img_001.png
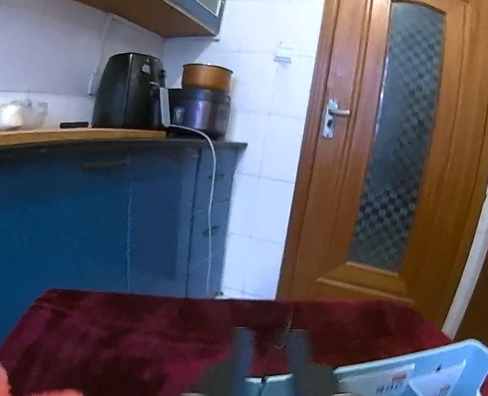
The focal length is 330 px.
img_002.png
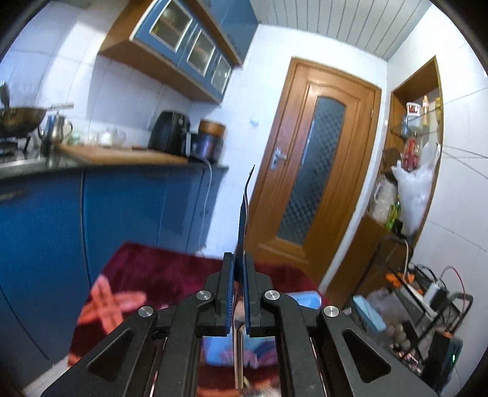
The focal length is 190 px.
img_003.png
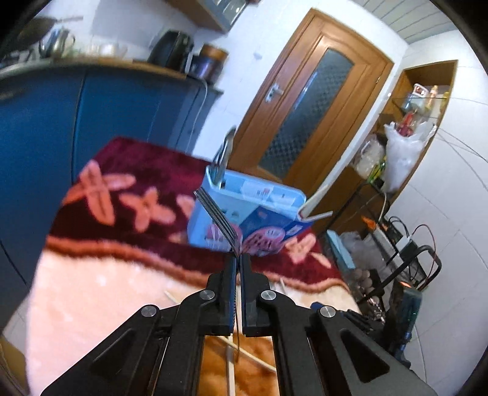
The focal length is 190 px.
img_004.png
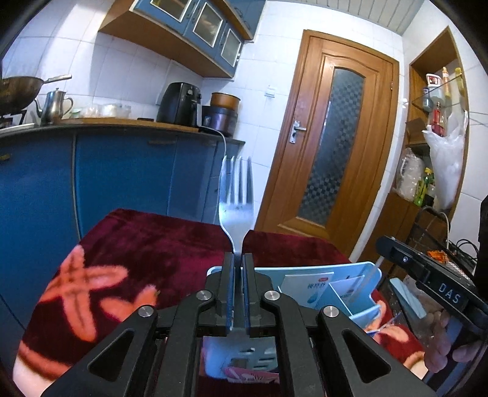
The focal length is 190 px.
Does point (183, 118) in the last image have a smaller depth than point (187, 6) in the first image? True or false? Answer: true
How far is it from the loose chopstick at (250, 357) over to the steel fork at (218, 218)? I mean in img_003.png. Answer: about 0.18 metres
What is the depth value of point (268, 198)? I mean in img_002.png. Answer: about 1.53 metres
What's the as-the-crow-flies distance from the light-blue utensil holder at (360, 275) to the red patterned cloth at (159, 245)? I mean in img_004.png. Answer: about 0.31 metres
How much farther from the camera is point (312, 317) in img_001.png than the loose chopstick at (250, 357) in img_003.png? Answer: 0.24 metres
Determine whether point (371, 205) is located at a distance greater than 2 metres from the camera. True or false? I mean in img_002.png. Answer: false
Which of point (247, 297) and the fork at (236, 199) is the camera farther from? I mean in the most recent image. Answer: the fork at (236, 199)
